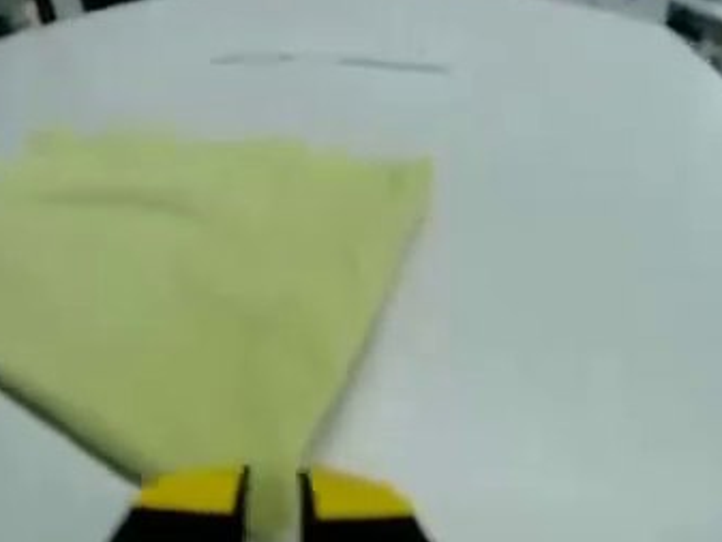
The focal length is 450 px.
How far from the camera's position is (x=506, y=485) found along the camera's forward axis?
14.1 cm

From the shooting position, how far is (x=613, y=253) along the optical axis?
8.81 inches

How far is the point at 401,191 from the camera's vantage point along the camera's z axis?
0.255 metres

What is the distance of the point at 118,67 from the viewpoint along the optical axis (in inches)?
20.45

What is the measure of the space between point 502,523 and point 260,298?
13.5cm

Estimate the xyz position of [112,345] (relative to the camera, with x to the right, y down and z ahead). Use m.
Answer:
(-0.107, 0.034, 0.174)

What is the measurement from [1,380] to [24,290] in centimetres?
6.1

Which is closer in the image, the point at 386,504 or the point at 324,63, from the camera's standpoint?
the point at 386,504

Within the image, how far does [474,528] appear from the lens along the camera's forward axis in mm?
130

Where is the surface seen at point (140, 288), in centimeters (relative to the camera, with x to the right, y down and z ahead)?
(-10.7, 0.9, 20.1)

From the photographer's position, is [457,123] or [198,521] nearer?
[198,521]

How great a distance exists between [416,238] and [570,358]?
0.100 metres

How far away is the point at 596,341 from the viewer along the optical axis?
18.4cm

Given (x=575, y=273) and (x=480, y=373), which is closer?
(x=480, y=373)

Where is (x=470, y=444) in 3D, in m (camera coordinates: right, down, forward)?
(0.042, 0.062, 0.153)

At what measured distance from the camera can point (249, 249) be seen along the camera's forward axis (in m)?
0.219

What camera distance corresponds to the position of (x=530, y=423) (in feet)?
0.518

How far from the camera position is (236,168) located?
28.0cm

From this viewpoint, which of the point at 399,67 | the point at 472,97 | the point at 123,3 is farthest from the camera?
the point at 123,3

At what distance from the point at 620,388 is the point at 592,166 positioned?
0.180 meters

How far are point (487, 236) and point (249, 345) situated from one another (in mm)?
136

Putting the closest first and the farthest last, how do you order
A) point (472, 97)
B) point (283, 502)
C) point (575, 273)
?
point (283, 502), point (575, 273), point (472, 97)

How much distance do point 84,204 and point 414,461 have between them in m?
0.258
